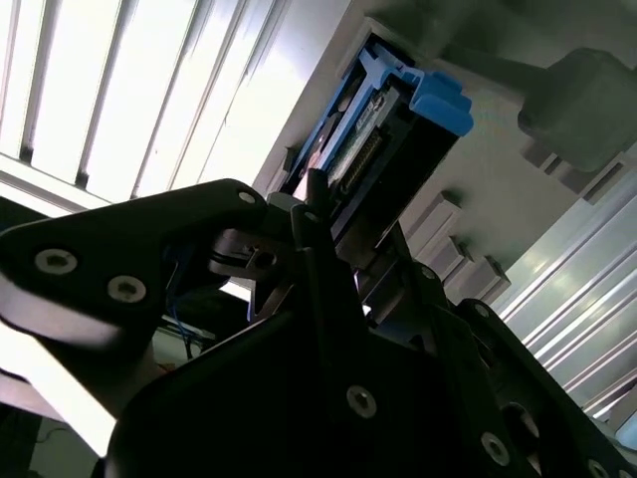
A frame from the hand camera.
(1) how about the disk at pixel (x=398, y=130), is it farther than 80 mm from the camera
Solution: Yep.
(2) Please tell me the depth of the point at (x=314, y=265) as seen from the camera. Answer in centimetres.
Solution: Estimated at 9.3 cm.
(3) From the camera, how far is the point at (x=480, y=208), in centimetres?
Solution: The camera is 28.4 cm from the point at (x=480, y=208).
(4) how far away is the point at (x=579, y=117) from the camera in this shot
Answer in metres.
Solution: Roughly 0.117 m.
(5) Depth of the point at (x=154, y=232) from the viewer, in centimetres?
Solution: I'd say 8.3 cm.
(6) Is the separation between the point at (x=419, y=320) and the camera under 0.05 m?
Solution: Nope.
